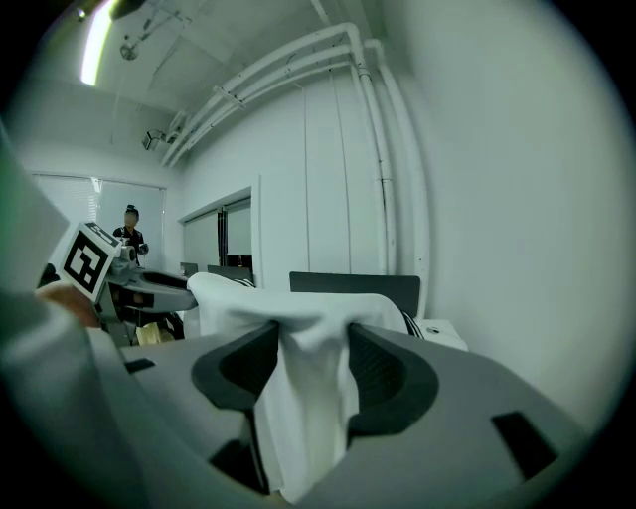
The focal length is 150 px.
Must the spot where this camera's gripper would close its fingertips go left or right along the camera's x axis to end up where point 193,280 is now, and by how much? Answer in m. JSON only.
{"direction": "left", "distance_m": 0.143}

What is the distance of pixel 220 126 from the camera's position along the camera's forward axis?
1552 mm

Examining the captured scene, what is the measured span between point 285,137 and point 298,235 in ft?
2.886

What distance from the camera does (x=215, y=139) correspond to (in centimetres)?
159.2

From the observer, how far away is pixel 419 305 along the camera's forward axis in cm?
69.9

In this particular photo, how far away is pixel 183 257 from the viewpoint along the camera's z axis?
7.165 ft

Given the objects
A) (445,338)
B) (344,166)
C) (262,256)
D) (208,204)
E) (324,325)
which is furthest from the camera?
(208,204)

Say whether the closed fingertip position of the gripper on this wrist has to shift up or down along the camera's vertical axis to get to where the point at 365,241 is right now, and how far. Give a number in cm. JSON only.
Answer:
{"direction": "up", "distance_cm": 11.6}

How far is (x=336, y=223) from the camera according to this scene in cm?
98.3

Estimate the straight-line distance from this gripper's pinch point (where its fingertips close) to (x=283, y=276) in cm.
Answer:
111.5

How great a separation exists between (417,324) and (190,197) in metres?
3.076

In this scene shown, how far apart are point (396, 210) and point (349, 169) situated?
409 mm

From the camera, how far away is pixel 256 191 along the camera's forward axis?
4.051ft

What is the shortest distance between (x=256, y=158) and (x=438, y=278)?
174.3cm

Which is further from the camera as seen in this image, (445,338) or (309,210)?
(309,210)

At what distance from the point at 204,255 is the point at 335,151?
7.119 ft

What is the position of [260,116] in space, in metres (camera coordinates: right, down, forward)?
(-0.609, -1.436, 1.229)

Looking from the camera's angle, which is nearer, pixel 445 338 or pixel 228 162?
pixel 445 338

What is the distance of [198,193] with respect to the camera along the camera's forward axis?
5.745ft

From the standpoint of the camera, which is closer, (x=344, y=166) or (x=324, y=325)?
(x=324, y=325)

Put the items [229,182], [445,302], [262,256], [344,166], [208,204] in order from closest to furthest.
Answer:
[445,302] → [344,166] → [262,256] → [229,182] → [208,204]

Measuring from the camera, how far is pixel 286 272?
116.4 centimetres

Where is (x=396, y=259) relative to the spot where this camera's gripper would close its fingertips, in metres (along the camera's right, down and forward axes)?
(0.456, -0.002, 0.700)

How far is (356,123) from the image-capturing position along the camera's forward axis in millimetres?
872

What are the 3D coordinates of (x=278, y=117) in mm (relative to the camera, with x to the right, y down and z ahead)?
(-375, -1278, 1135)

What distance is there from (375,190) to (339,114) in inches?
28.63

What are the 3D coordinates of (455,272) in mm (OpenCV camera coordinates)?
(806, 128, 693)
